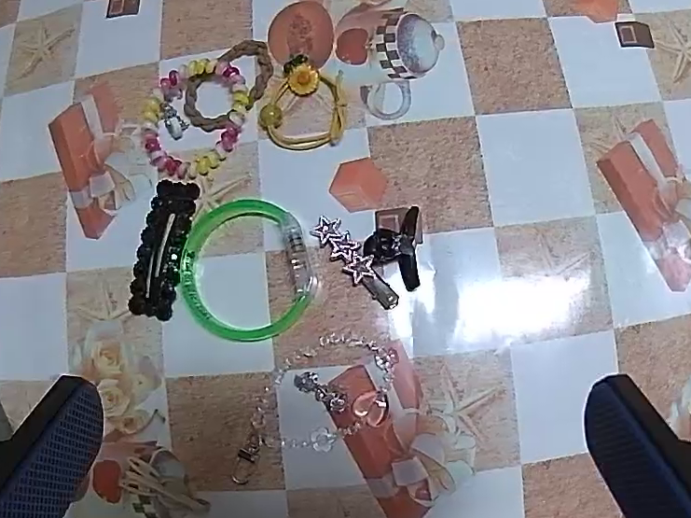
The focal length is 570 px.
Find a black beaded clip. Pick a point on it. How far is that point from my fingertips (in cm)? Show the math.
Where the fingertips would meet: at (347, 376), depth ≈ 12.9 cm
Black beaded clip: at (168, 224), depth ≈ 32.3 cm
Forward = object depth - fingertip depth = 32.3 - 12.9 = 19.4 cm
Right of the fingertips ≈ -10.2 cm
Down from the fingertips ≈ -3.3 cm
Straight-line distance = √(forward² + right² + down²) = √(19.4² + (-10.2)² + (-3.3)²) = 22.2 cm
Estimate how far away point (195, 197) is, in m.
0.328
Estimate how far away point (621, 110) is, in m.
0.322
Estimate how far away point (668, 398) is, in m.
0.279
